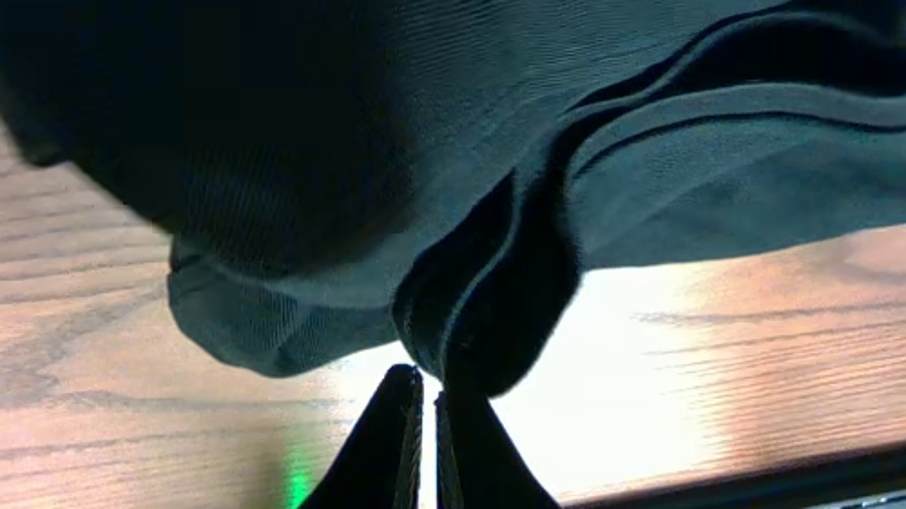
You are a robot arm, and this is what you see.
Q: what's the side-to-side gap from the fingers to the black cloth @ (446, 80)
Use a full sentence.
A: The side offset from the fingertips to the black cloth @ (446, 80) works out to 0.8 cm right.
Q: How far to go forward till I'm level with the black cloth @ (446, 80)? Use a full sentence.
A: The fingertips would draw even with the black cloth @ (446, 80) after a forward move of 6.9 cm.
